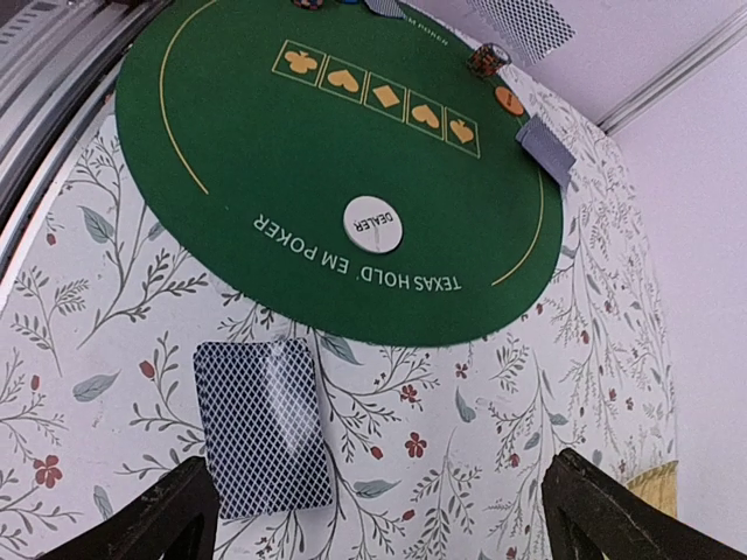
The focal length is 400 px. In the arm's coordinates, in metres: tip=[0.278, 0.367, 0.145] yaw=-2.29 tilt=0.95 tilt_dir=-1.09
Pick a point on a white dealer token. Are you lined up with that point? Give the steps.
White dealer token: at (371, 222)
Where the gripper would land if lowered vertically: (281, 461)
Error right in the image ≈ 0.063 m
Error up in the image ≈ 0.167 m
Image right, in the arm's axes = (cos(yaw), sin(yaw)) = (cos(-2.29), sin(-2.29)) = (-0.659, -0.752)
Image up, in the arm's axes = (-sin(yaw), cos(yaw)) = (0.752, -0.659)
Move = error right × image right + error up × image up = 0.063 × (-0.659, -0.752) + 0.167 × (0.752, -0.659) = (0.084, -0.157) m
Goal = tip + move = (0.278, 0.367) + (0.084, -0.157) = (0.362, 0.210) m
Distance to move = √(0.084² + (-0.157)²) = 0.178 m
Lined up (within 0.02 m)? 0.178 ≥ 0.02, so no
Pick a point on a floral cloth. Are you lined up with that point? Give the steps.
Floral cloth: at (445, 436)
Where the gripper would land if lowered vertically: (281, 461)
Error right in the image ≈ 0.121 m
Error up in the image ≈ 0.014 m
Image right, in the arm's axes = (cos(yaw), sin(yaw)) = (cos(-2.29), sin(-2.29)) = (-0.659, -0.752)
Image up, in the arm's axes = (-sin(yaw), cos(yaw)) = (0.752, -0.659)
Move = error right × image right + error up × image up = 0.121 × (-0.659, -0.752) + 0.014 × (0.752, -0.659) = (-0.069, -0.100) m
Goal = tip + move = (0.278, 0.367) + (-0.069, -0.100) = (0.209, 0.267) m
Distance to move = √((-0.069)² + (-0.100)²) = 0.121 m
Lined up (within 0.02 m)? 0.121 ≥ 0.02, so no
